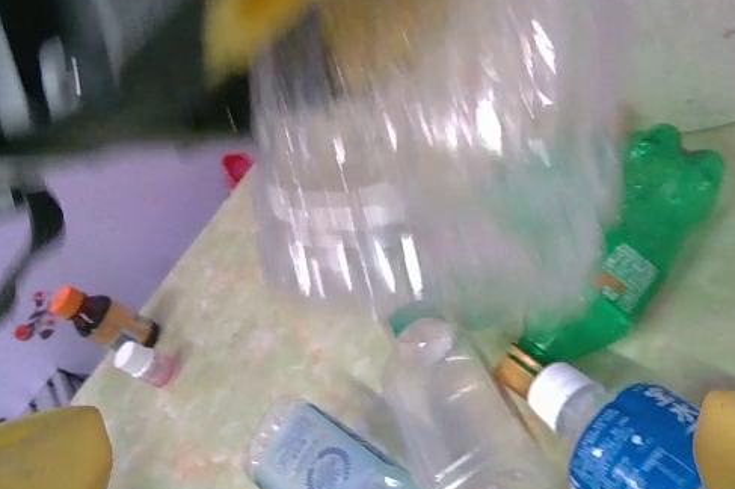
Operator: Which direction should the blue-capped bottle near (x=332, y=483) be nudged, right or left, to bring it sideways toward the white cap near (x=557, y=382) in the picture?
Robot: Right.
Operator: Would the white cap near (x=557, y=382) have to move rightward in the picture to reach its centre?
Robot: No.
